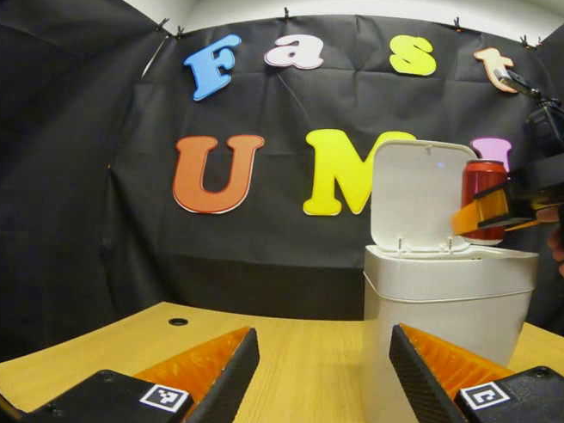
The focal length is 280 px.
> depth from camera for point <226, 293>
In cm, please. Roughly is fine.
78 cm
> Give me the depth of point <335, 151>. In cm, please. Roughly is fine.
80 cm
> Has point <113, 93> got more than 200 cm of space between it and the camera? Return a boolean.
false
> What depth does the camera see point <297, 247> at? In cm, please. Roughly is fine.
77 cm
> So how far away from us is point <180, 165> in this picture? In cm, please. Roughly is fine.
86 cm
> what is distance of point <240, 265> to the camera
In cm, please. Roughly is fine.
78 cm
